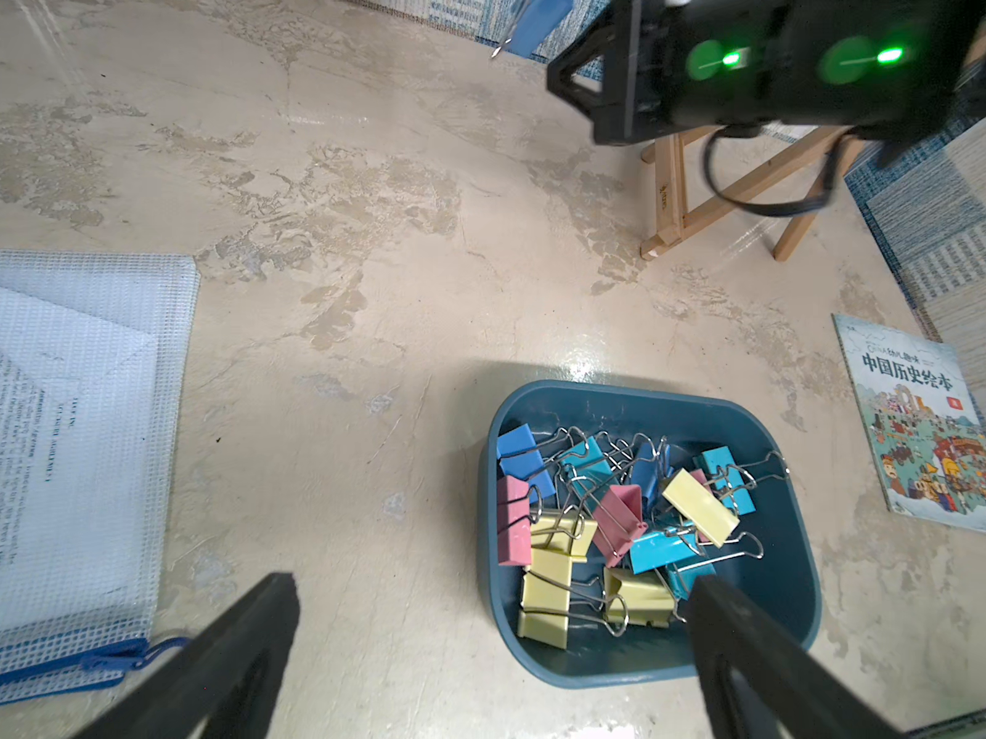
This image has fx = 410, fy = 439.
(1) Is the yellow clip near (x=687, y=494) left or right of the robot hand?
Solution: right
(2) How far do the fingertips need to slide left or right to match up with the blue clip near (x=519, y=455)? Report lengths in mm.
Solution: right 15 mm
(3) I need the approach-axis distance from the fingertips to the yellow clip near (x=687, y=494). Report lengths in mm.
Solution: 163 mm
